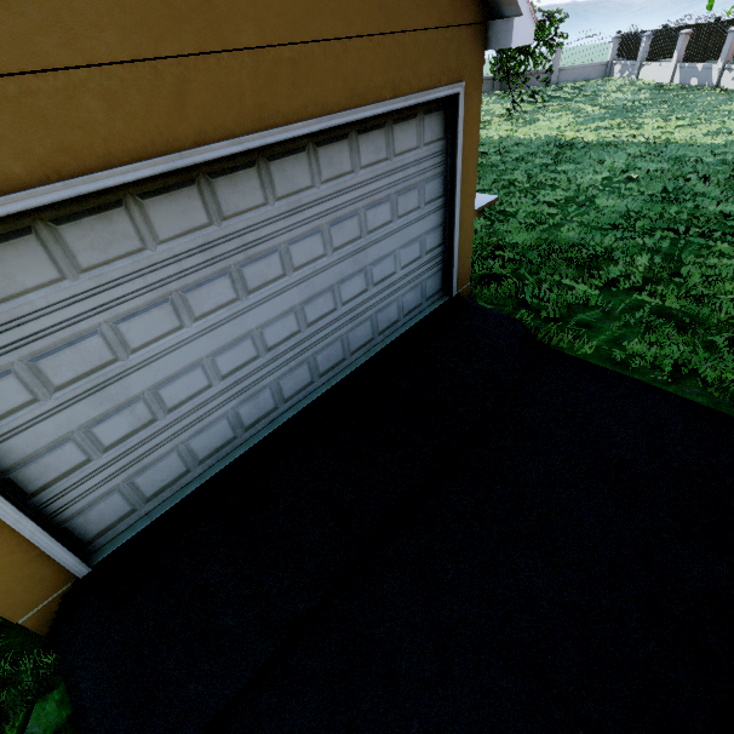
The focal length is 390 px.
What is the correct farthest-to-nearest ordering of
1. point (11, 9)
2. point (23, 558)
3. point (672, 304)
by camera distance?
point (672, 304) → point (23, 558) → point (11, 9)

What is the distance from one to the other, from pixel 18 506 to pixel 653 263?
896cm

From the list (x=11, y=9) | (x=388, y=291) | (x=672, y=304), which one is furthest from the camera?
(x=672, y=304)

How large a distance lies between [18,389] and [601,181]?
12.1 m

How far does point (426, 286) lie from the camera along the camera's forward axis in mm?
5272

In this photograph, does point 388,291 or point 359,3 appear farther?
point 388,291

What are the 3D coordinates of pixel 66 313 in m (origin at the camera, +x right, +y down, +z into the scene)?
(-1.87, -0.34, 2.40)

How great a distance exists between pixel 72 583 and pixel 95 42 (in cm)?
359

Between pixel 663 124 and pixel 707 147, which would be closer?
pixel 707 147

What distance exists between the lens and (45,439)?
2586mm

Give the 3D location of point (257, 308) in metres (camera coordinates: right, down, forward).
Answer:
(-0.97, -0.52, 3.41)

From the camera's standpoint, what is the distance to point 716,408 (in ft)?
13.8

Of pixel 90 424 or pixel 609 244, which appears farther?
pixel 609 244

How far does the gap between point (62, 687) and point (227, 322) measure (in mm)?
2899

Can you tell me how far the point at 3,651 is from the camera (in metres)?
3.05

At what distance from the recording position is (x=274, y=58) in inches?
103

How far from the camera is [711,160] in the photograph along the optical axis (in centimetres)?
1021

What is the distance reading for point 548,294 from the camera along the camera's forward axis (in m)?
5.92

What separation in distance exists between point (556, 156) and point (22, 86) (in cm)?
1382

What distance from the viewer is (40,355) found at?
2.39 m

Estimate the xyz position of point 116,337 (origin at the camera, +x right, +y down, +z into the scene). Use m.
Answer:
(-1.73, -0.21, 2.66)

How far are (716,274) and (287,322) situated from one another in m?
7.12

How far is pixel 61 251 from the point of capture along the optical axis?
226 cm
